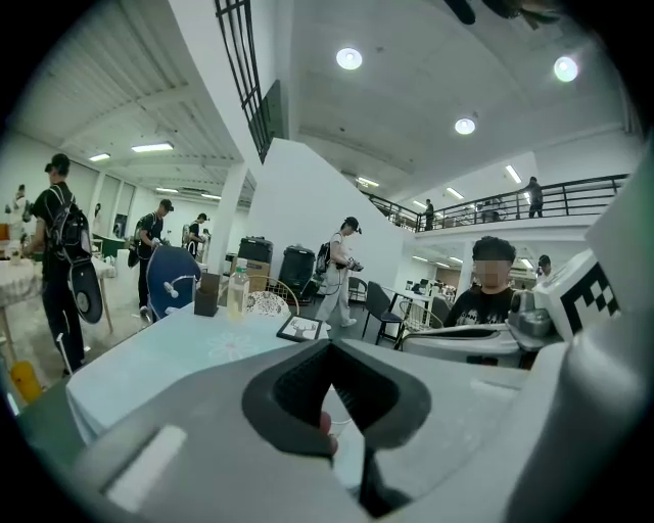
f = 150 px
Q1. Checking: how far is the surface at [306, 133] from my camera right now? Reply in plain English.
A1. Estimated at 15.8 feet.

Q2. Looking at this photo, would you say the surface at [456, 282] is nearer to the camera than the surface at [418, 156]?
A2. No

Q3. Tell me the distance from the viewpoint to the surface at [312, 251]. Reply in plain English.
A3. The surface at [312, 251] sits about 9.1 feet away.

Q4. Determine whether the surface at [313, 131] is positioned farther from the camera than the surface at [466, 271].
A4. Yes

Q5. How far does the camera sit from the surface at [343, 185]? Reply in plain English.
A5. Close to 11.1 feet.

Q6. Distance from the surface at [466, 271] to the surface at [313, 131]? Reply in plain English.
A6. Looks like 22.6 feet.

